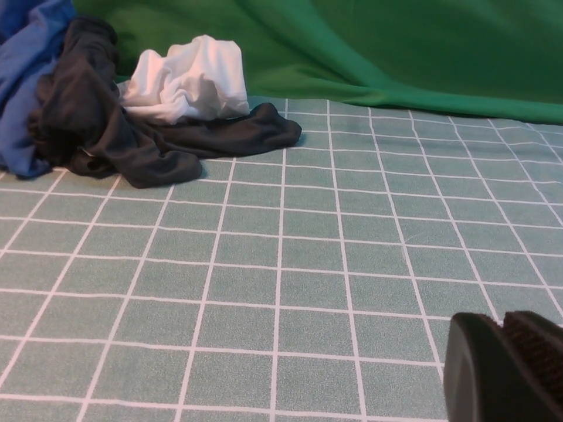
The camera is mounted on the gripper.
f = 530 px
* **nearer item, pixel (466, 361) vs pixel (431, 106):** Pixel (466, 361).
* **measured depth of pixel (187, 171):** 0.462 meters.
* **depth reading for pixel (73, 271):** 0.357 meters.
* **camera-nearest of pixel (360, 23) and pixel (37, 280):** Pixel (37, 280).
